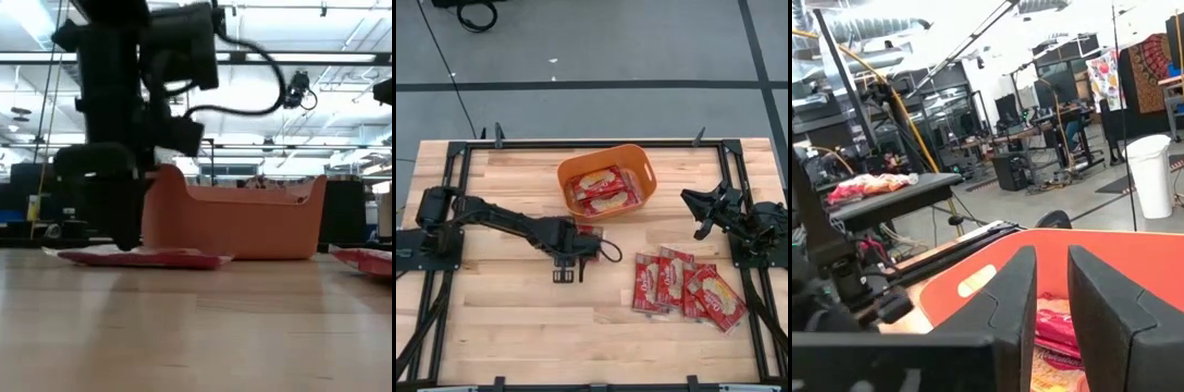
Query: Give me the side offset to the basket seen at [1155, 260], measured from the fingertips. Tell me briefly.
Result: For the basket seen at [1155, 260]: 4.8 inches right.
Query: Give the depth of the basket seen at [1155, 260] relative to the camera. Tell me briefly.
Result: About 13.7 inches from the camera.
